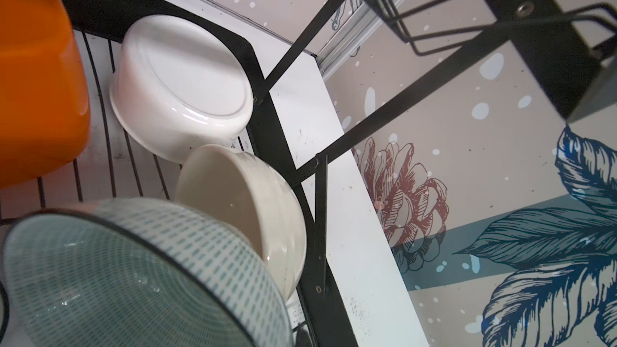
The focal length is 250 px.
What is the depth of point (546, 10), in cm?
11.5
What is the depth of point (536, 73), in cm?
12.1
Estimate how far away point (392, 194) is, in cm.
51.0
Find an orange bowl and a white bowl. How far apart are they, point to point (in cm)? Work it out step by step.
Orange bowl: pixel (12, 104), depth ≈ 11.2 cm
White bowl: pixel (179, 88), depth ≈ 17.8 cm
Offset in the image plane ≈ 5.8 cm
Depth offset = 17.8 − 11.2 = 6.6 cm
Straight-line distance = √(offset in the image plane² + depth offset²) = √(5.8² + 6.6²) = 8.8 cm
